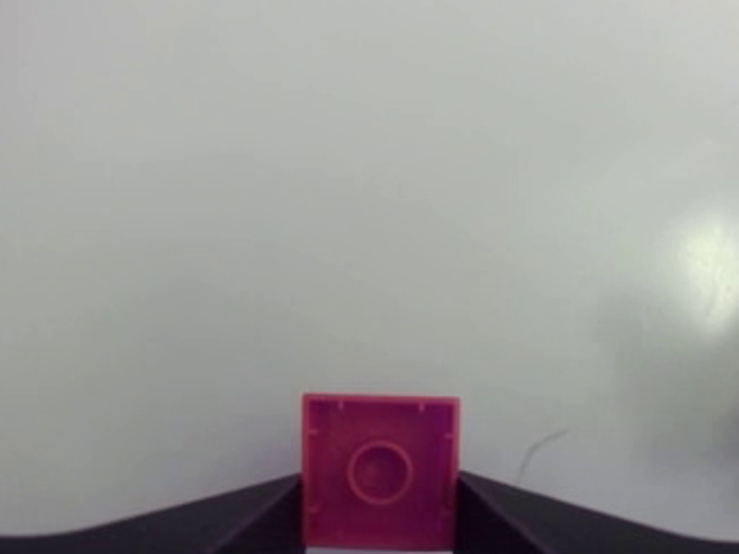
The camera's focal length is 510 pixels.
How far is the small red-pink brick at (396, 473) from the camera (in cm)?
10.0
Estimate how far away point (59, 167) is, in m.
0.170
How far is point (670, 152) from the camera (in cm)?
15.6
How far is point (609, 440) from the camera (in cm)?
14.5
